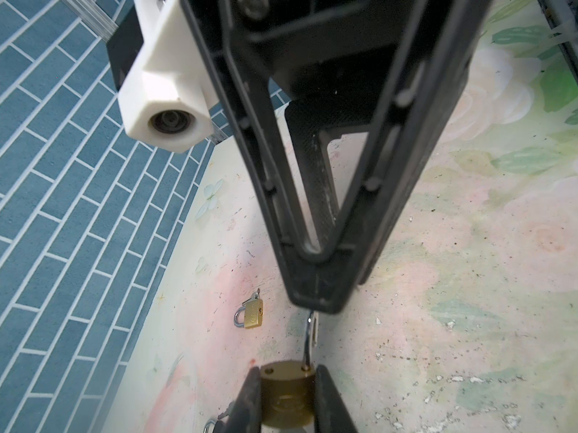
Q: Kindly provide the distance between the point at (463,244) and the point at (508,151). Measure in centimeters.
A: 10.5 centimeters.
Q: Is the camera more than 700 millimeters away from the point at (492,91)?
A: No.
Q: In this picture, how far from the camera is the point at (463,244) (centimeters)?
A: 23.4 centimeters.
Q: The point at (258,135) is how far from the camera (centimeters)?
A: 6.3 centimeters.
